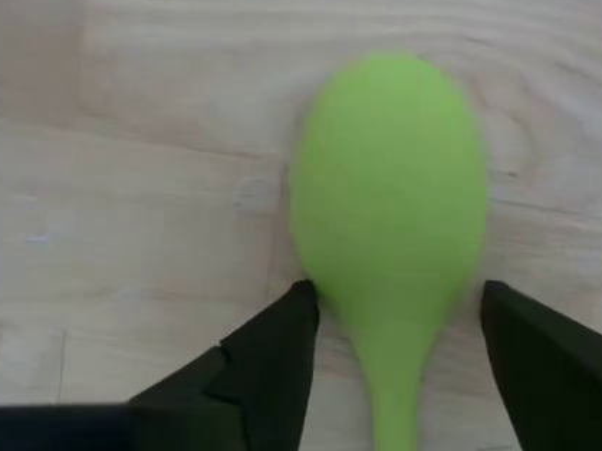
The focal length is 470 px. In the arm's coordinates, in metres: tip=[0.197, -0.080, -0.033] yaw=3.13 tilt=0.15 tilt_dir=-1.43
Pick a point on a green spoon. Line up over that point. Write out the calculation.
Green spoon: at (388, 230)
Where the gripper would land: (394, 301)
Offset right in the picture: about -0.003 m
Offset up in the picture: about 0.021 m
Picture right, in the arm's axes = (cos(yaw), sin(yaw)) = (cos(3.13), sin(3.13)) = (-1.000, 0.012)
Picture up, in the arm's axes = (-sin(yaw), cos(yaw)) = (-0.012, -1.000)
Move = offset right * picture right + offset up * picture up = -0.003 * (-1.000, 0.012) + 0.021 * (-0.012, -1.000) = (0.003, -0.021) m
Target = tip + move = (0.197, -0.080) + (0.003, -0.021) = (0.200, -0.101) m
Length of the move = sqrt(0.003^2 + (-0.021)^2) = 0.021 m
Lined up to begin with (within 0.02 m)? 0.021 >= 0.02, so no
